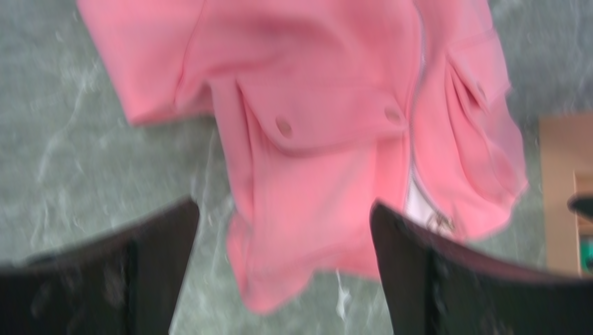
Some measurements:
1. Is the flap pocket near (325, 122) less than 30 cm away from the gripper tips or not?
yep
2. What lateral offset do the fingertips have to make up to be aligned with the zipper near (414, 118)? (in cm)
12.9 to the right
